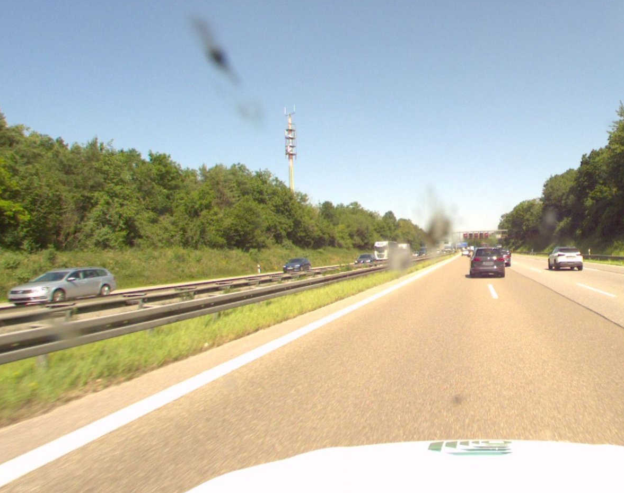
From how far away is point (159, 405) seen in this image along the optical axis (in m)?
5.78

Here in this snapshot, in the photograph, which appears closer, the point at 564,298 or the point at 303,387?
the point at 303,387

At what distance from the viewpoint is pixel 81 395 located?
634cm

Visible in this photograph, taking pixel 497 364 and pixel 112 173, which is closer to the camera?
pixel 497 364

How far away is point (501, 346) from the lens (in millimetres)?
7408

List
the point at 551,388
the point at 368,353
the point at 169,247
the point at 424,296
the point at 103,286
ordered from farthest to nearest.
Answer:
the point at 169,247 > the point at 103,286 > the point at 424,296 > the point at 368,353 > the point at 551,388

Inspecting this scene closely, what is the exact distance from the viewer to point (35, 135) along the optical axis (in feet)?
219

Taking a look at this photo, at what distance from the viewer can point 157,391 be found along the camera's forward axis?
6183 mm

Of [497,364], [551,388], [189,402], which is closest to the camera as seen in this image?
[551,388]

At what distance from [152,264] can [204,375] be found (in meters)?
45.9

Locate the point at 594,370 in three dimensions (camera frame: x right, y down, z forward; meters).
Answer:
(3.37, 1.51, 5.57)

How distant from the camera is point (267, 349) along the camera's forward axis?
8509 mm

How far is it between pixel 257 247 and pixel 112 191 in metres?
27.7

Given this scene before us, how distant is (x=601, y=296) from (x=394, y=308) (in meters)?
6.57

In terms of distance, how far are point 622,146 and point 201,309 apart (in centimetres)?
5549

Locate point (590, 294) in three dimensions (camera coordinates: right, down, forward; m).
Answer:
(8.81, 1.55, 14.72)

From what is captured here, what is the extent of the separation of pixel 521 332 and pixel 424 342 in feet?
6.28

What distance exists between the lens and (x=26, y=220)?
137 feet

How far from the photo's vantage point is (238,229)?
7352 centimetres

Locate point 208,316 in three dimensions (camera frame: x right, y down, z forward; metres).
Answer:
(-1.77, 1.30, 10.68)

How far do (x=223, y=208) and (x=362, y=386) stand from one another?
2995 inches

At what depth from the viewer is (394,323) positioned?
1057cm

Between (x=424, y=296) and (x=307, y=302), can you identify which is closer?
(x=307, y=302)
